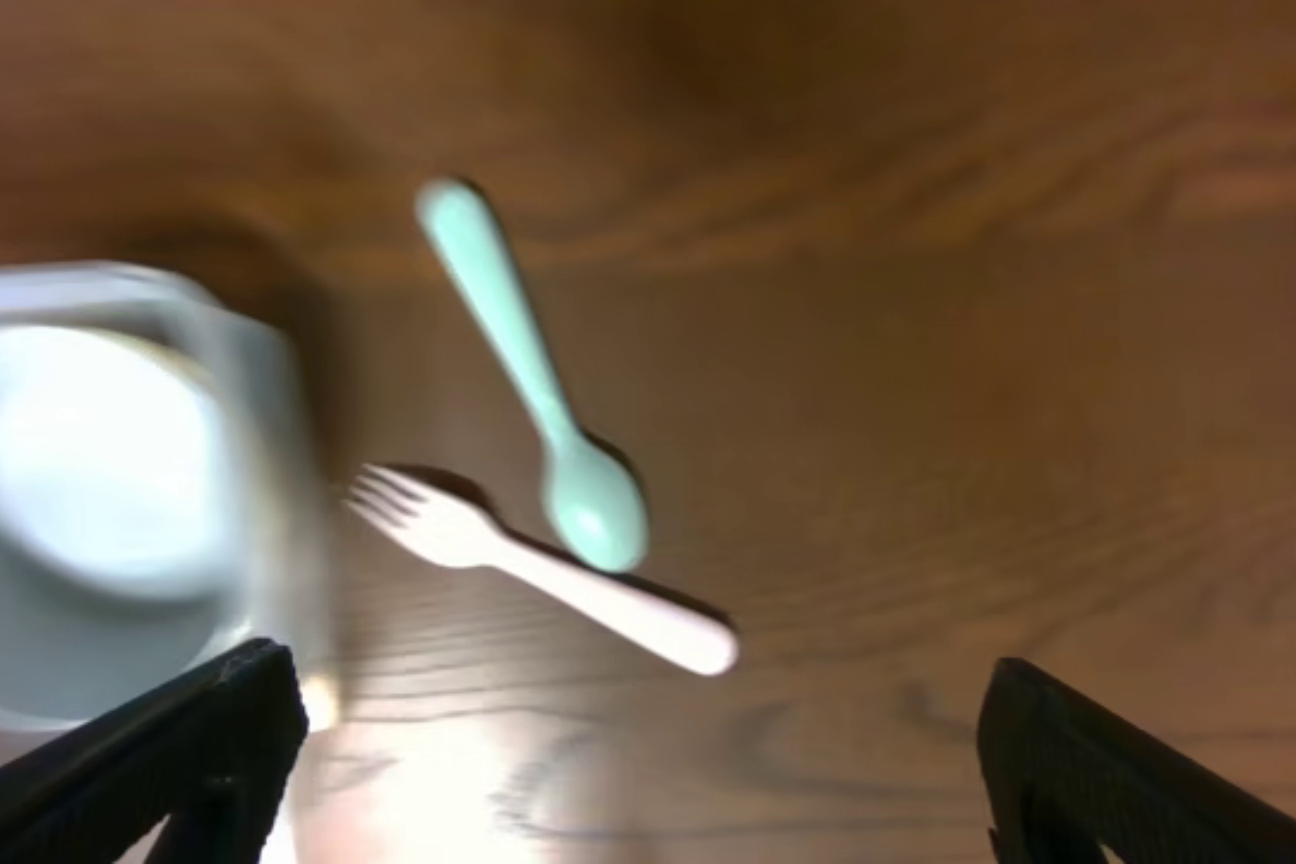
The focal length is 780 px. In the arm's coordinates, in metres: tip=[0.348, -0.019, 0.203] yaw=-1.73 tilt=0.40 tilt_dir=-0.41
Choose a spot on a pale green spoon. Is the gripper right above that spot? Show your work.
Pale green spoon: pixel (591, 495)
Going straight down, the gripper lands at: (576, 500)
Error right in the picture ≈ 0.006 m
Error up in the picture ≈ 0.002 m
Picture right, in the arm's axes = (cos(yaw), sin(yaw)) = (cos(-1.73), sin(-1.73)) = (-0.159, -0.987)
Picture up, in the arm's axes = (-sin(yaw), cos(yaw)) = (0.987, -0.159)
Move = error right × picture right + error up × picture up = 0.006 × (-0.159, -0.987) + 0.002 × (0.987, -0.159) = (0.001, -0.006) m
Goal = tip + move = (0.348, -0.019) + (0.001, -0.006) = (0.349, -0.025) m
Distance to move = √(0.001² + (-0.006)²) = 0.006 m
Lined up (within 0.02 m)? 0.006 < 0.02, so yes
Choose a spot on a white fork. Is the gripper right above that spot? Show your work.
White fork: pixel (435, 524)
Going straight down, the gripper lands at: (576, 500)
Error right in the picture ≈ -0.054 m
Error up in the picture ≈ -0.010 m
Picture right, in the arm's axes = (cos(yaw), sin(yaw)) = (cos(-1.73), sin(-1.73)) = (-0.159, -0.987)
Picture up, in the arm's axes = (-sin(yaw), cos(yaw)) = (0.987, -0.159)
Move = error right × picture right + error up × picture up = -0.054 × (-0.159, -0.987) + (-0.010) × (0.987, -0.159) = (-0.001, 0.055) m
Goal = tip + move = (0.348, -0.019) + (-0.001, 0.055) = (0.347, 0.036) m
Distance to move = √((-0.001)² + 0.055²) = 0.055 m
Lined up (within 0.02 m)? 0.055 ≥ 0.02, so no
